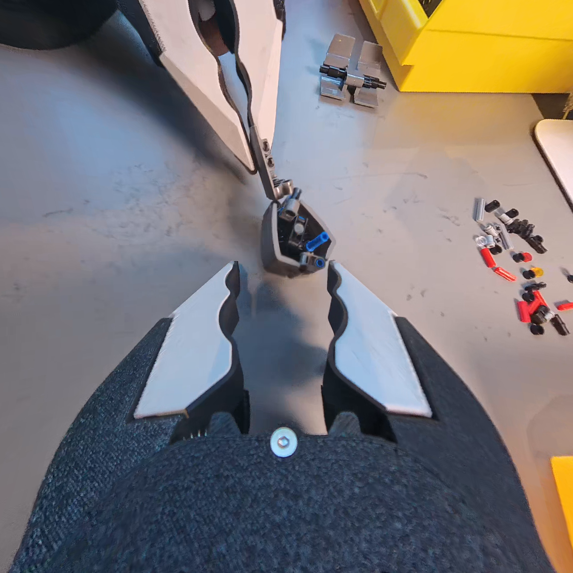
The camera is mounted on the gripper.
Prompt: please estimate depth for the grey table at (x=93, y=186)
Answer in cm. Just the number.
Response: 16.0

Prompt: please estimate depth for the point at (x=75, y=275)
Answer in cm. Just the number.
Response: 14.2

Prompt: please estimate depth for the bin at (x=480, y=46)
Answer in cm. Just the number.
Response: 20.8

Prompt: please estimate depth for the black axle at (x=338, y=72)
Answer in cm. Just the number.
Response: 21.6

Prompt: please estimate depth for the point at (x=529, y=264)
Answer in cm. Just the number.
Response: 20.0

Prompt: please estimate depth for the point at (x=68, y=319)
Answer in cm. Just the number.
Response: 13.5

